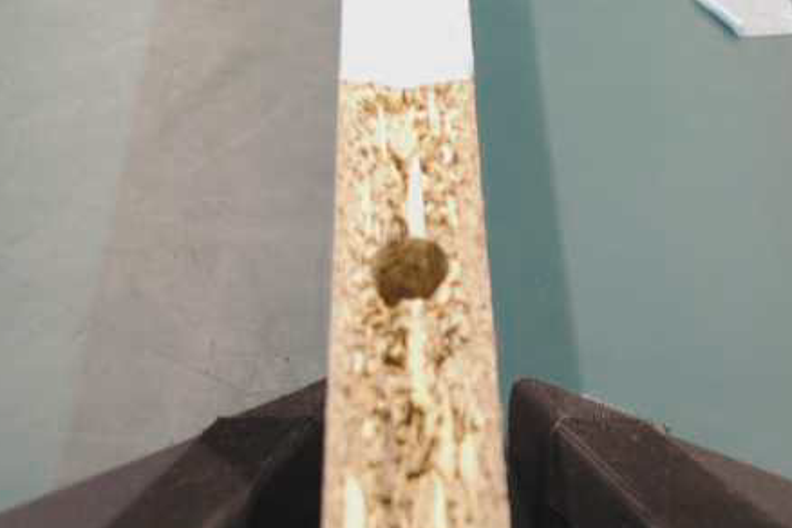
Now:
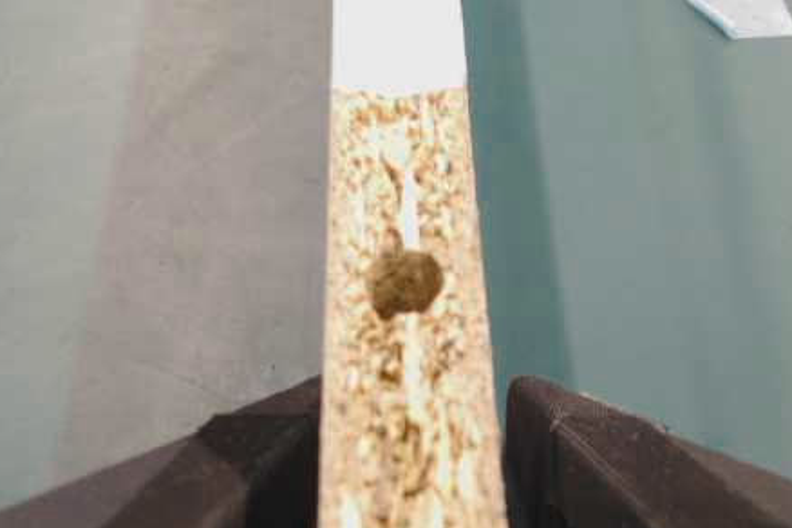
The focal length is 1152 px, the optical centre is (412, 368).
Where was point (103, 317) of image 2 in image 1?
[117, 310]
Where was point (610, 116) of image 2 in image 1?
[619, 112]
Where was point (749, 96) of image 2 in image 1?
[758, 92]
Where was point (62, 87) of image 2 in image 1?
[73, 85]
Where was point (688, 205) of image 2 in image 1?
[698, 199]
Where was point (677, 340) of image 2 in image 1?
[689, 332]
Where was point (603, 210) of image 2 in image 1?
[614, 204]
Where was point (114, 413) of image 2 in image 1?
[128, 404]
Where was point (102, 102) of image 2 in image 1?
[113, 99]
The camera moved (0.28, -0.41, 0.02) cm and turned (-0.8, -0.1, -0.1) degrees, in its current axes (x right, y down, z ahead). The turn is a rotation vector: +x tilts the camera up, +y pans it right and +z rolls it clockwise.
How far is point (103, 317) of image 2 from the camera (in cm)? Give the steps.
Match in image 1: (117, 310)
Lens distortion: small
Without the rotation = (117, 310) rotated by (0.8, 0.1, 0.1) degrees = (119, 293)
Shift in y = 293 − 317 = -24 px
Pixels from centre = 293 − 368 = -75 px
Depth = (focal length × move down − pixels from centre × move ahead) / shift = (1152 × (-0.41) − (-75) × 0.02) / (-24) = (-472.32 − (-1.5)) / (-24) = -470.82 / (-24) = 19.6 cm
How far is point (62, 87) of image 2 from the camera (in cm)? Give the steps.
Match in image 1: (73, 85)
Lens distortion: small
Without the rotation = (73, 85) rotated by (0.8, 0.1, 0.1) degrees = (74, 67)
Shift in y = 67 − 87 = -20 px
Pixels from centre = 67 − 368 = -301 px
Depth = (focal length × move down − pixels from centre × move ahead) / shift = (1152 × (-0.41) − (-301) × 0.02) / (-20) = (-472.32 − (-6.02)) / (-20) = -466.3 / (-20) = 23.3 cm
